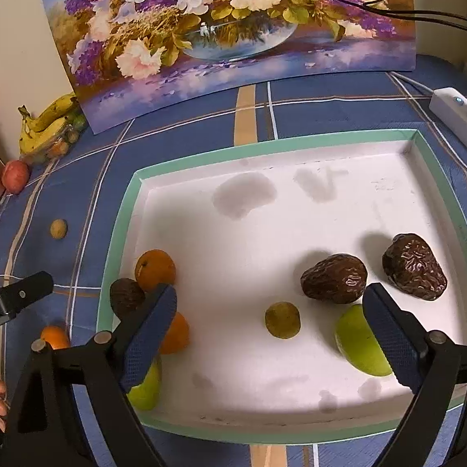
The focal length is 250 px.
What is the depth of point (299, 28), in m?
0.280
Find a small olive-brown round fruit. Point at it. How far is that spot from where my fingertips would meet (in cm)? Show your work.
Where the fingertips would meet: at (269, 285), depth ≈ 12.9 cm
Small olive-brown round fruit: at (282, 320), depth ≈ 14.7 cm
Ahead = object depth - fingertip depth = 14.7 - 12.9 = 1.8 cm
Right of the fingertips ≈ 0.8 cm
Down from the fingertips ≈ 2.9 cm
Distance = sqrt(ahead^2 + right^2 + down^2) = sqrt(1.8^2 + 0.8^2 + 2.9^2) = 3.5 cm
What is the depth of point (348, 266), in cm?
14.8
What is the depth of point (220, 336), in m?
0.167
